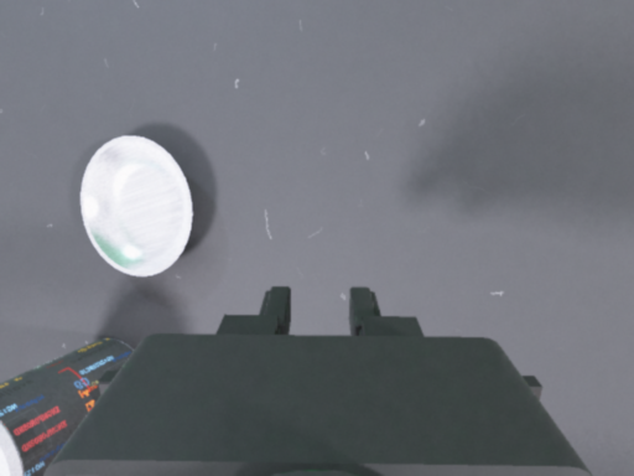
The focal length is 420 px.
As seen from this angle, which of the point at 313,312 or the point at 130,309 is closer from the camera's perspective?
the point at 313,312

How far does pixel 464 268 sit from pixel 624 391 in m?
0.101

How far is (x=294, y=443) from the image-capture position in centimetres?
7.6

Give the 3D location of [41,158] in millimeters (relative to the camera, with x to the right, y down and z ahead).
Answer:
(-225, -65, 341)

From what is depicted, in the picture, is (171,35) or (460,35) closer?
(460,35)

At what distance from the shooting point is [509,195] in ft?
0.738

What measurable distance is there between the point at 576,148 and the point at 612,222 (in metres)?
0.042

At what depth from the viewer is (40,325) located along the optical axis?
1.211 feet

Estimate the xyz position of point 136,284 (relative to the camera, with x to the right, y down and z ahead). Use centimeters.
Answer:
(-14.0, 3.6, 32.4)

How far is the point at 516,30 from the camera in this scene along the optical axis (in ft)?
0.701

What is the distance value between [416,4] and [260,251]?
17.4cm

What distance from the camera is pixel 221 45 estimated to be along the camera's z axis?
272 millimetres

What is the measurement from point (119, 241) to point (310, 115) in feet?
0.565

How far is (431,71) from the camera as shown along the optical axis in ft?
0.755

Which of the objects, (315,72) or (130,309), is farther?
(130,309)

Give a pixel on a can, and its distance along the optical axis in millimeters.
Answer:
(52, 404), 259 millimeters

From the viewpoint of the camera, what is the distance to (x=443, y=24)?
225 millimetres

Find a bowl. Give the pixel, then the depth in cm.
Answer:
[136, 206], 30.9 cm

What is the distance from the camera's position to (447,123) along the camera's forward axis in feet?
0.758
